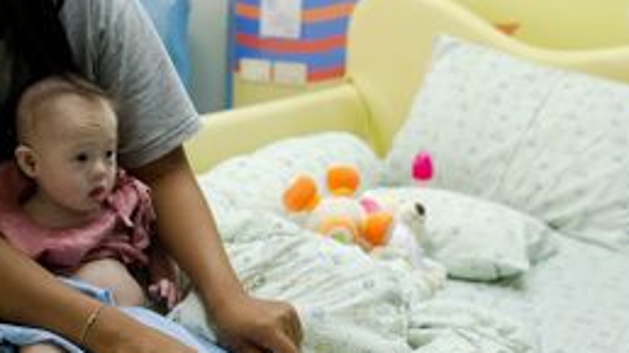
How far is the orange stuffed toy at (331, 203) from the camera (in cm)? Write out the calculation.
Endpoints: (288, 183), (394, 225)
Physical size ≈ 21.6 cm
Apparent size = √((394 - 288)² + (225 - 183)²) = 114 px
Focal length ≈ 900 px
Depth = focal length · physical size / apparent size = 900 · 21.6 / 114 = 170.5 cm
